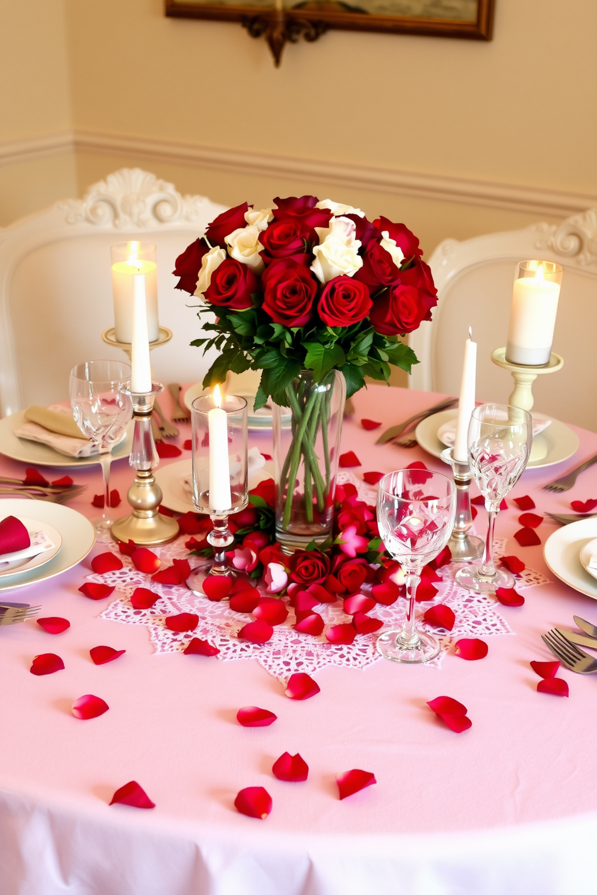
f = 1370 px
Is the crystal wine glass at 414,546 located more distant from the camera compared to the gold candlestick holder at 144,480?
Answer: Nope
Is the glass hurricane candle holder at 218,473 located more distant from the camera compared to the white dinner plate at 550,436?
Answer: Nope
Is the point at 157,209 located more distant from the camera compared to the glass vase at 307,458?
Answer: Yep
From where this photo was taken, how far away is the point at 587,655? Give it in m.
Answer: 1.51 m
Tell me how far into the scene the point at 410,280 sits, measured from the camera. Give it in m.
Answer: 1.56 m
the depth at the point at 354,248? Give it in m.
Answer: 1.52 m
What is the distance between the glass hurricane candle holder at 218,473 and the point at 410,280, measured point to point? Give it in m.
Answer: 0.31 m
